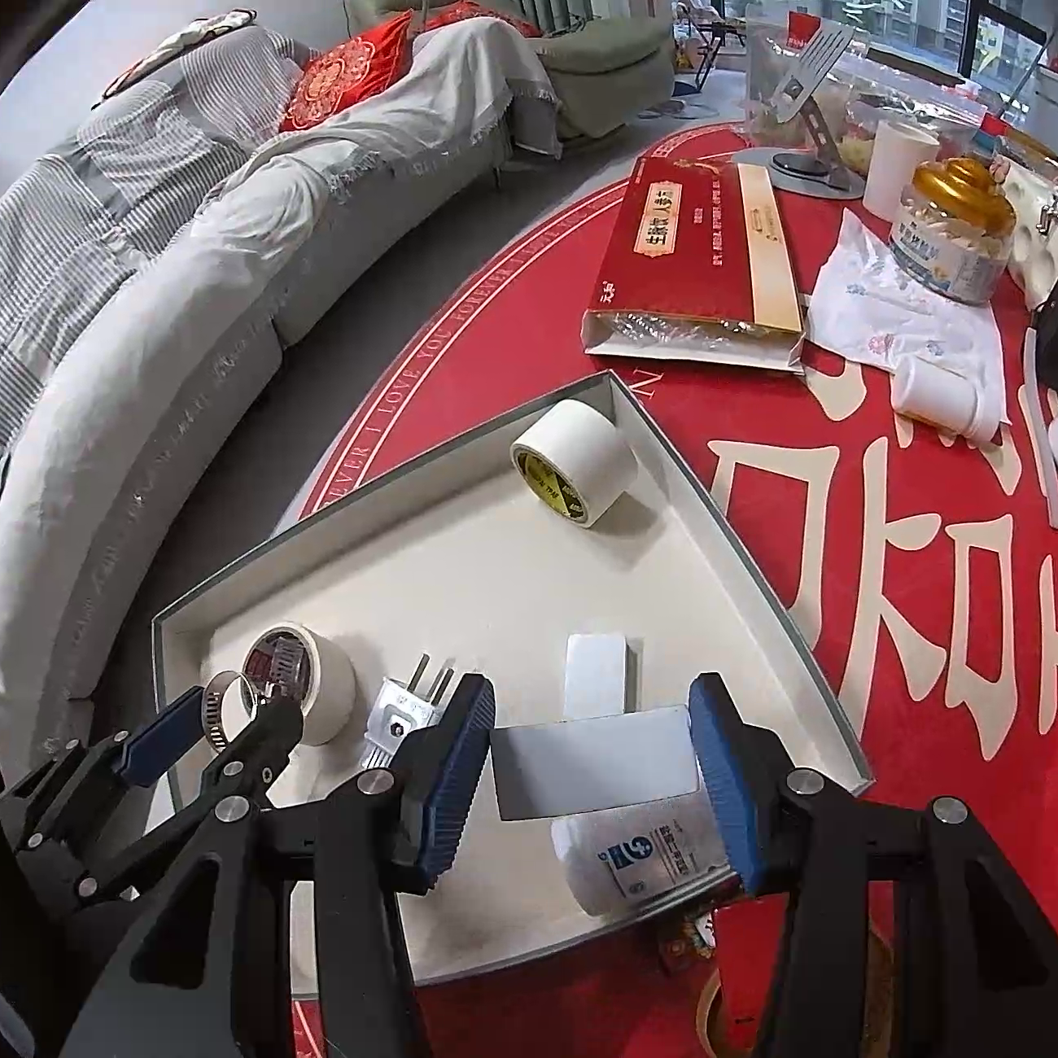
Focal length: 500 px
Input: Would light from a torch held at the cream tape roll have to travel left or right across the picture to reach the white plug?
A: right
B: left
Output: B
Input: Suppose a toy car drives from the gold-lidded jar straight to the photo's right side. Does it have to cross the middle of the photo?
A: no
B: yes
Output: A
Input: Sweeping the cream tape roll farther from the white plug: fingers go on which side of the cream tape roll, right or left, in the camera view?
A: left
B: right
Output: A
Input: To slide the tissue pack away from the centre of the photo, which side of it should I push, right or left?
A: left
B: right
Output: A
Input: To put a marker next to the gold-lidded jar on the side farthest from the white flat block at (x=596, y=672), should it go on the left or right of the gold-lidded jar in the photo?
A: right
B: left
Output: A
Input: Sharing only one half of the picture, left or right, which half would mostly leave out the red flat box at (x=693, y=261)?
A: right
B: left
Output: B
